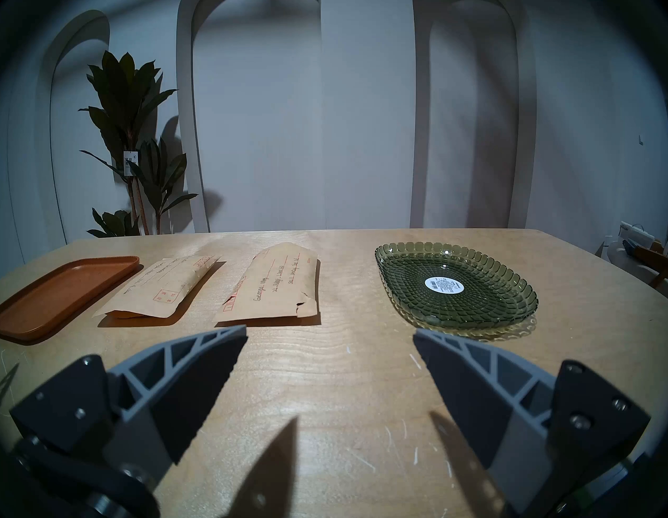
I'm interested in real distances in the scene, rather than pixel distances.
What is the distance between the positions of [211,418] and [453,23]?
7.203 feet

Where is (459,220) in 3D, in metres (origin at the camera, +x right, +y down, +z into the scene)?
(0.893, -0.274, 1.767)

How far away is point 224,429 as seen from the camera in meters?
0.136

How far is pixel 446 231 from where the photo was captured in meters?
0.541

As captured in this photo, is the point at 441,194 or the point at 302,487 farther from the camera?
the point at 441,194

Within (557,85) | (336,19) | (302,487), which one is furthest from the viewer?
(557,85)

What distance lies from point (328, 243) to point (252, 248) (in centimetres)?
13.8

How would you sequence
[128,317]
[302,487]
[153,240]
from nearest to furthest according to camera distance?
[302,487], [128,317], [153,240]

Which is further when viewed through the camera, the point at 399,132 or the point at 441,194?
the point at 441,194

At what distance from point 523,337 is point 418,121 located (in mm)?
1679

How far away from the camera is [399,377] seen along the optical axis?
6.86 inches

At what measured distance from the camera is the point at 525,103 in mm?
1464

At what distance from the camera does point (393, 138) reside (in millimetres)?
1394

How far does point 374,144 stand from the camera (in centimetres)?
140.7

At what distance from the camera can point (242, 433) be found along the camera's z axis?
134 mm

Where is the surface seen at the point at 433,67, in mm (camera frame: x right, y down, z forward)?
(633, -1203, 1444)

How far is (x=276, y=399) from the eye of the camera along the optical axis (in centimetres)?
15.8

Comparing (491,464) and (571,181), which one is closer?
(491,464)

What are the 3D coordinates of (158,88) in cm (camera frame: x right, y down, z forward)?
(-97.5, -94.9, 120.6)

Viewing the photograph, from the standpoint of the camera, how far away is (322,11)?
114.7 cm

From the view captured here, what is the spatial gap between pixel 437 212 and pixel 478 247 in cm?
141.0

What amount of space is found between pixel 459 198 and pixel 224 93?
1.671 metres

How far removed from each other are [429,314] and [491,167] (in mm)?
1872
